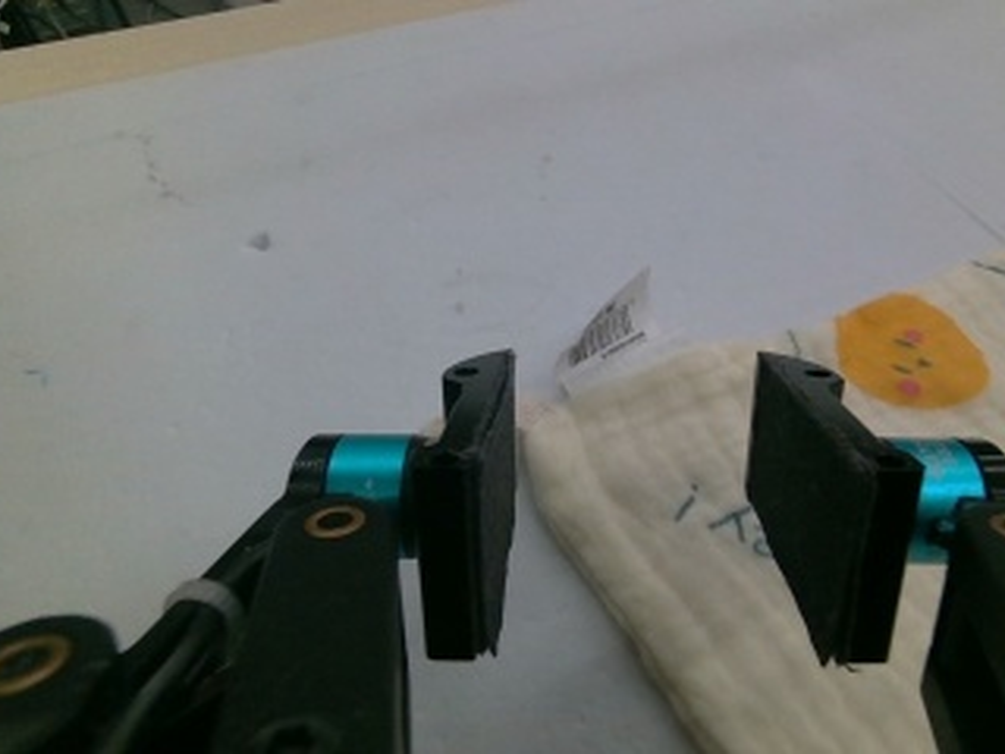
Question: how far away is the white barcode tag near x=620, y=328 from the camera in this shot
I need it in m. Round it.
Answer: The depth is 0.17 m.

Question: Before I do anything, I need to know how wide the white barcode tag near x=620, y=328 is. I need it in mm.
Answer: Somewhere near 14 mm.

